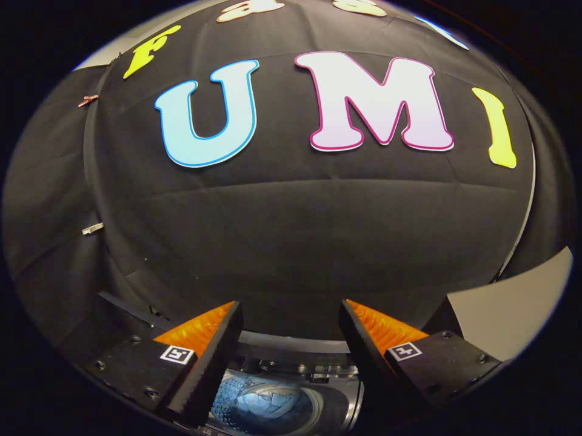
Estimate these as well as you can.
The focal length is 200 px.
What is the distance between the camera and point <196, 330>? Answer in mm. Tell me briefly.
Point <196, 330> has a depth from the camera of 89 millimeters.
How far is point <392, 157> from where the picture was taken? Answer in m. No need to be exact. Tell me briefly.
The camera sees point <392, 157> at a depth of 0.32 meters.
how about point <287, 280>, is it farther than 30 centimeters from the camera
Yes
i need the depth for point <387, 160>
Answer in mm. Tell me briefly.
Point <387, 160> is at a depth of 328 millimeters.
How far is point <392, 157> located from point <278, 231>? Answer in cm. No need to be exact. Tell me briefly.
A string stretched from point <392, 157> to point <278, 231> would measure 29 centimeters.
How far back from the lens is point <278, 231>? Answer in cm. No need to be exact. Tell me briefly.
Point <278, 231> appears at a camera distance of 41 centimeters.
